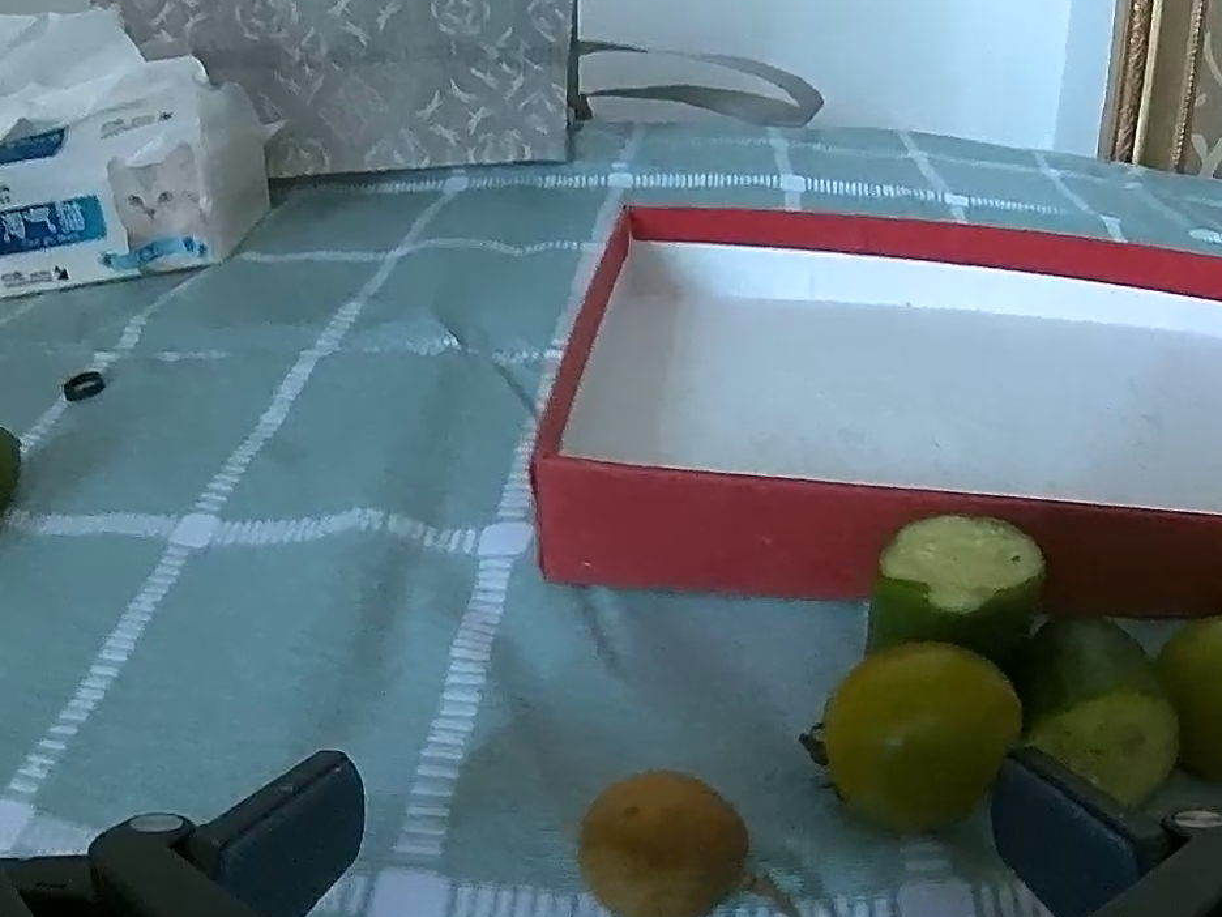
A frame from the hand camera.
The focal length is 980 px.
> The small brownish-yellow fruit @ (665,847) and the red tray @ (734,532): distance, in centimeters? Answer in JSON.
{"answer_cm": 8}
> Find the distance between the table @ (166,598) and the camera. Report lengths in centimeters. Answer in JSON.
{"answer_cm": 22}
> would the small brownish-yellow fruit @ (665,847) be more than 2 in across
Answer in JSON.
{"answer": false}
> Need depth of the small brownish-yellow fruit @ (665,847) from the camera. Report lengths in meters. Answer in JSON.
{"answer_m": 0.14}
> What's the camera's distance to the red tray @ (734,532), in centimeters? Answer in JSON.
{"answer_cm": 21}
